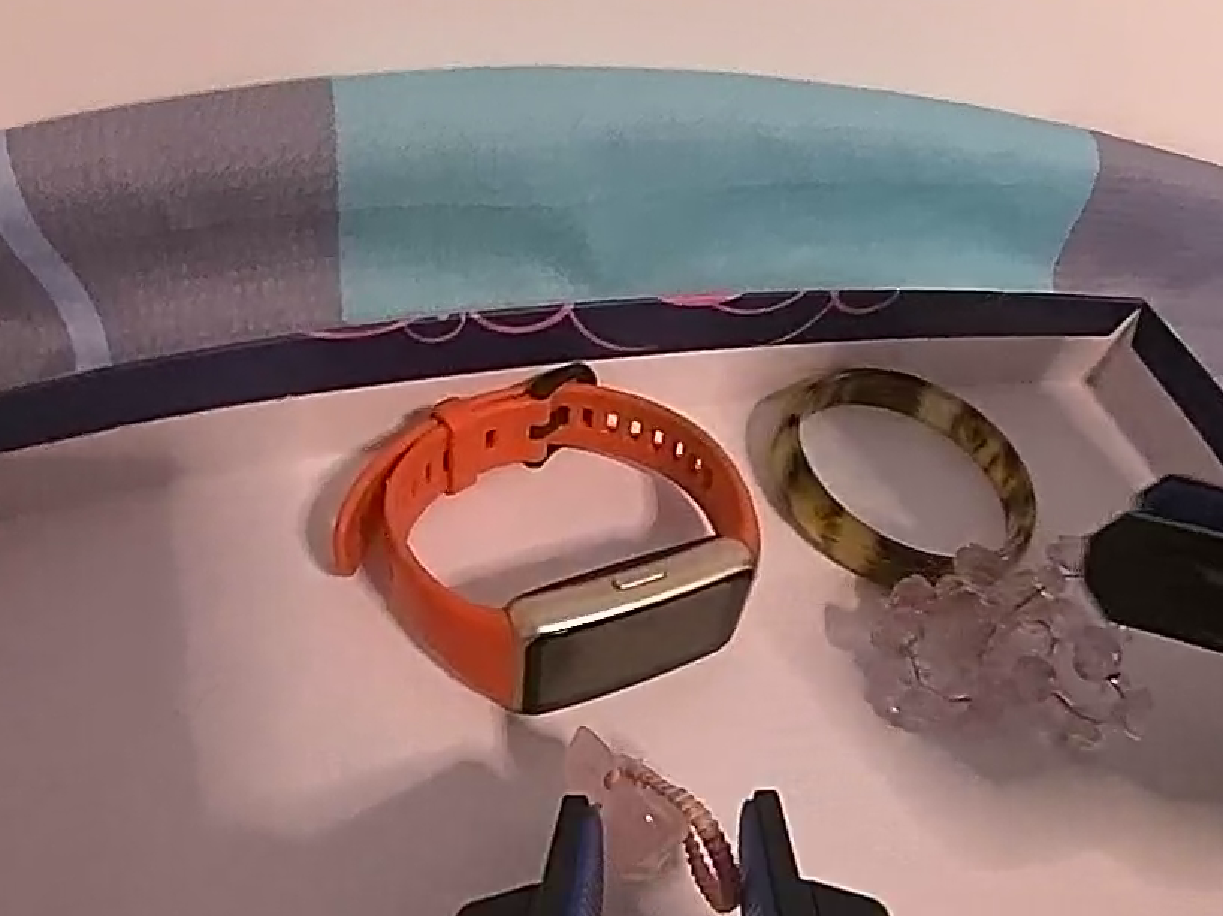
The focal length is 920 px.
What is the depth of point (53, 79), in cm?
16.2
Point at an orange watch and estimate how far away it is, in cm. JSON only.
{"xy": [579, 640], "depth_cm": 13.9}
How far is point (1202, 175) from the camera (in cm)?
30.6
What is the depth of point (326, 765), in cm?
13.8
